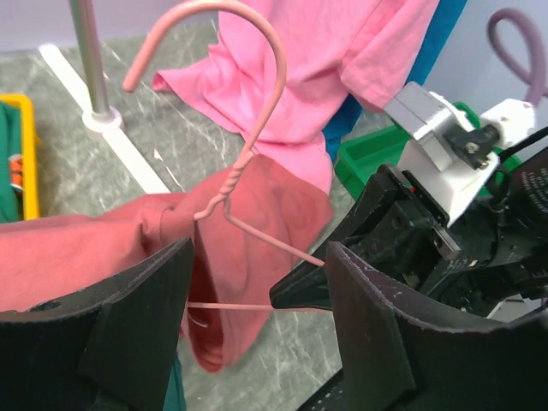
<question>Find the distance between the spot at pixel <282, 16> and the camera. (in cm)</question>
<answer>54.7</answer>
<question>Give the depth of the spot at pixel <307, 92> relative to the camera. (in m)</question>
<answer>0.519</answer>
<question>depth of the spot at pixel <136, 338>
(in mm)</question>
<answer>89</answer>
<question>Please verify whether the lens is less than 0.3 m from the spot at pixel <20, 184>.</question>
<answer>no</answer>
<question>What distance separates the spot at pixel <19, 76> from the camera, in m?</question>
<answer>0.547</answer>
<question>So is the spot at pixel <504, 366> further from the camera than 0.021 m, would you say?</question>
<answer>yes</answer>
